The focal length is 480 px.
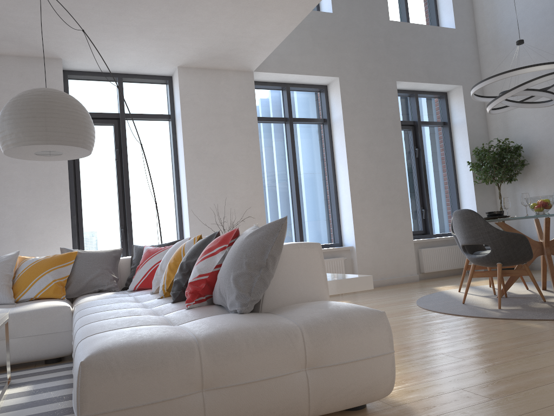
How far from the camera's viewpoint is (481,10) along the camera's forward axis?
787cm

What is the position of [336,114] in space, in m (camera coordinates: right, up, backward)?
(0.86, 1.36, -6.95)

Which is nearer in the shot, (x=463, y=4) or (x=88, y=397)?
(x=88, y=397)

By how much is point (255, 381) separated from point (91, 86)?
5.18 metres

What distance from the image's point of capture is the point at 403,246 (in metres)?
6.97

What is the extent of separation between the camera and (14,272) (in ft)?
13.5

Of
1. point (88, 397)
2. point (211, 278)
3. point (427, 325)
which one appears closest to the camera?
point (88, 397)

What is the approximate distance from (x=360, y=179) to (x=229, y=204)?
198cm

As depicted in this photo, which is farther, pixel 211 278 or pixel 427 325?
pixel 427 325

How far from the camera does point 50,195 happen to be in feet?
17.1

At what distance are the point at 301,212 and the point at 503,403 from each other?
488cm

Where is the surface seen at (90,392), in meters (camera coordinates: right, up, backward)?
(-0.60, -0.60, -1.55)

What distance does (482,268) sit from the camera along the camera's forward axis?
5298 mm

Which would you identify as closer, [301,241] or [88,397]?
[88,397]

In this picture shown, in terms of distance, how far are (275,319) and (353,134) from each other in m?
5.20

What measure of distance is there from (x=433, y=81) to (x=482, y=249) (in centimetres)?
372

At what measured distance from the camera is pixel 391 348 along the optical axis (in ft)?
6.62

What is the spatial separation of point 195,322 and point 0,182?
158 inches

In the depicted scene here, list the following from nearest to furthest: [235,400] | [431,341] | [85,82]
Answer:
1. [235,400]
2. [431,341]
3. [85,82]

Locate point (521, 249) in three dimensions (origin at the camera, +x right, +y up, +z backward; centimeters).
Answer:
(213, -36, -418)

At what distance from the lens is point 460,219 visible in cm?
438

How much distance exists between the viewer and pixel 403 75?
7.29 m

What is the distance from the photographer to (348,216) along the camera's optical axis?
678 cm
